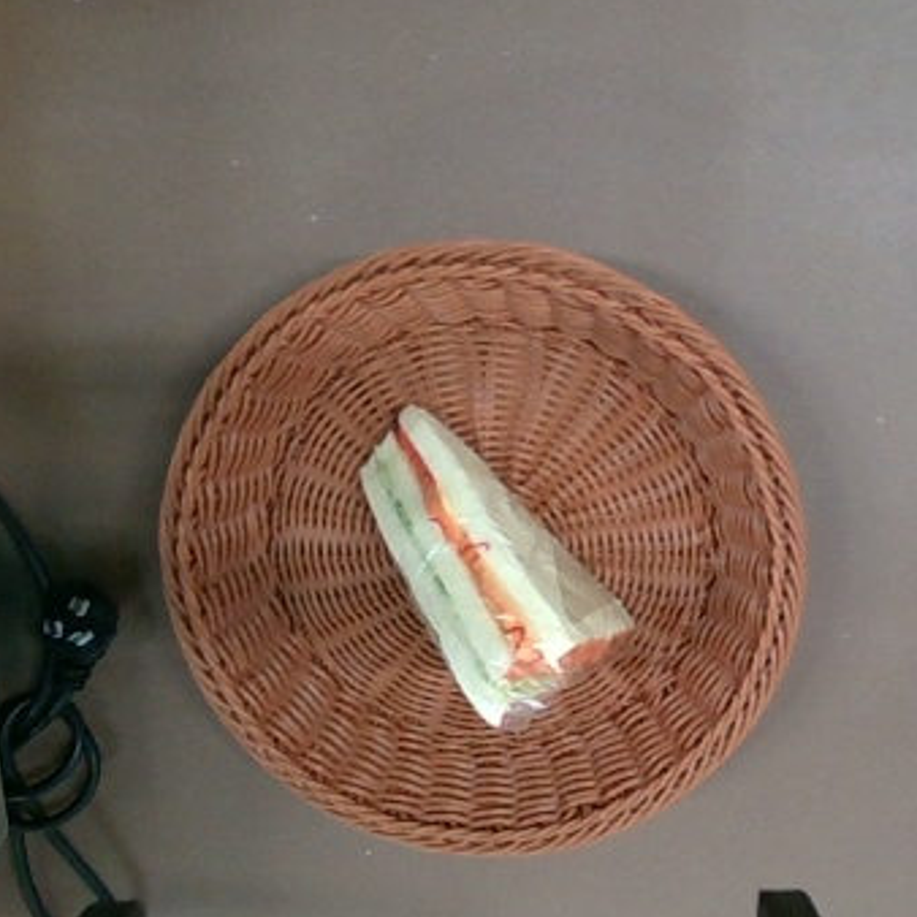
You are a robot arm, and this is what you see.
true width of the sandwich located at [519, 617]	6.6 cm
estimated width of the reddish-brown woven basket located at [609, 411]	28.9 cm
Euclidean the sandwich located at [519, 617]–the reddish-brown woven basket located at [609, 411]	12.6 cm
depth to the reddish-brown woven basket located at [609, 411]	49.9 cm
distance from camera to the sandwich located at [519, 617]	41.8 cm
